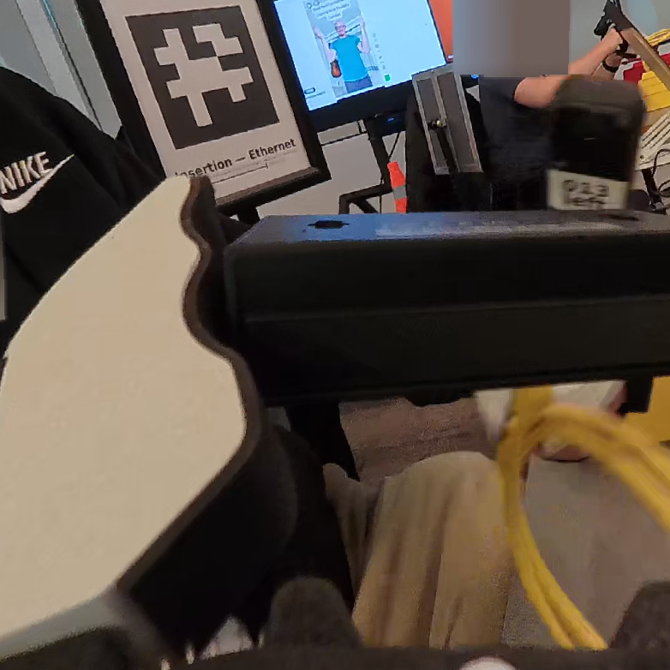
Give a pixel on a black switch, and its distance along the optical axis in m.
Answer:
[486,285], 0.101 m

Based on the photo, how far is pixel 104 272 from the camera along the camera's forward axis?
105 mm

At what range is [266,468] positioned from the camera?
81mm

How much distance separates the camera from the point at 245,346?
0.105 meters

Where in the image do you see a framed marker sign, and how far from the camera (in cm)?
[196,72], 82.8 cm

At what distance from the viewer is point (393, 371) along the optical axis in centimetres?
10.5
